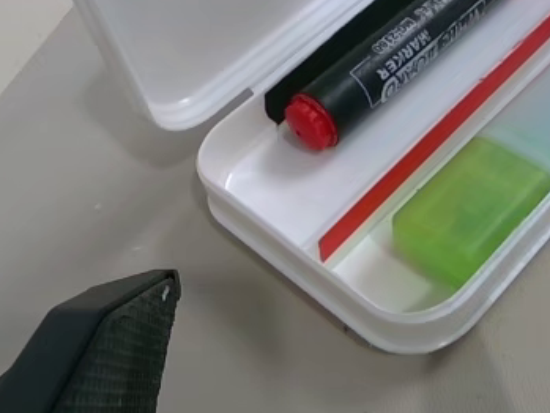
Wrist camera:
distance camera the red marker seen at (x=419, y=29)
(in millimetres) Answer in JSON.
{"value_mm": 185}

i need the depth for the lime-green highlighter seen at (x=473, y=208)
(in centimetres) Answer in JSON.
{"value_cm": 15.3}

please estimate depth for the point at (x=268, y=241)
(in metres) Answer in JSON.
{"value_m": 0.168}

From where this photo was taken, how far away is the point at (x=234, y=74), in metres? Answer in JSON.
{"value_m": 0.185}

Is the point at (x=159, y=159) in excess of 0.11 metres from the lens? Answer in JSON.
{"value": true}

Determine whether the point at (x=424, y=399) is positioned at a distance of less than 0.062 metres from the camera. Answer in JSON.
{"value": false}

